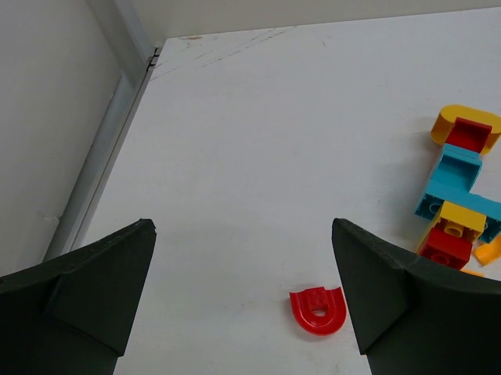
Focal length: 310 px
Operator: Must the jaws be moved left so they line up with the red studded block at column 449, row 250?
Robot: No.
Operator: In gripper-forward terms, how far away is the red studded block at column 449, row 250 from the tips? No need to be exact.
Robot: Around 0.03 m.
